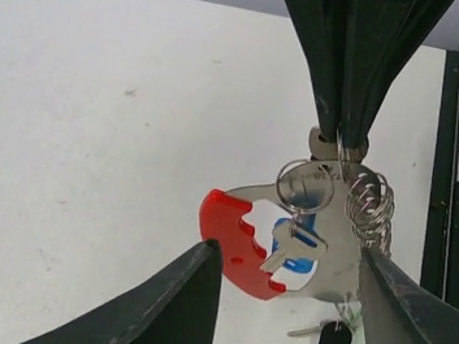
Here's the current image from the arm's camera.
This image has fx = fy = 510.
Prompt: how much distance between gripper fingers and the silver coil at pixel (368, 209)
Give it in millimetres.
Response: 70 millimetres

Prompt: I need to line up with the black tag at pixel (337, 336). How far sideways? Give it in millimetres.
Response: right by 28 millimetres

Prompt: Find the depth of the black tag at pixel (337, 336). Give it in millimetres.
Response: 378 millimetres

